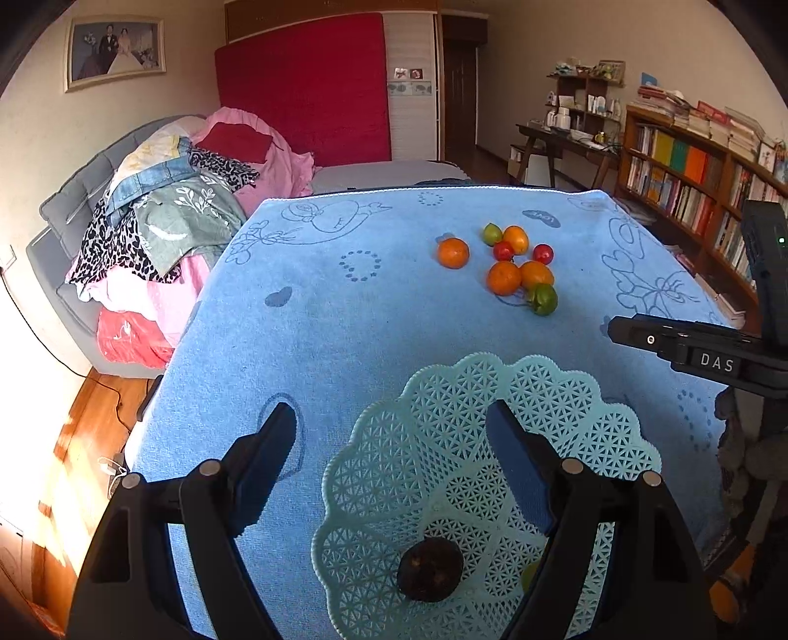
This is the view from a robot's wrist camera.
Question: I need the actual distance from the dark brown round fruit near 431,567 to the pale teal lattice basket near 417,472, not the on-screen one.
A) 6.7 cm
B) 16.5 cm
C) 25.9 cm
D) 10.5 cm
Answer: A

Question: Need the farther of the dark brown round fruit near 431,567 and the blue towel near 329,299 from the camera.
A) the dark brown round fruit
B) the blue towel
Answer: B

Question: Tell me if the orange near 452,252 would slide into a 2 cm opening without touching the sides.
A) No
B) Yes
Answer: A

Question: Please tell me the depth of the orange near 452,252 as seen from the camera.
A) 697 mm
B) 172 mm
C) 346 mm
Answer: C

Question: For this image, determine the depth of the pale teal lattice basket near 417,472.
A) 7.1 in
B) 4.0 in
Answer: A

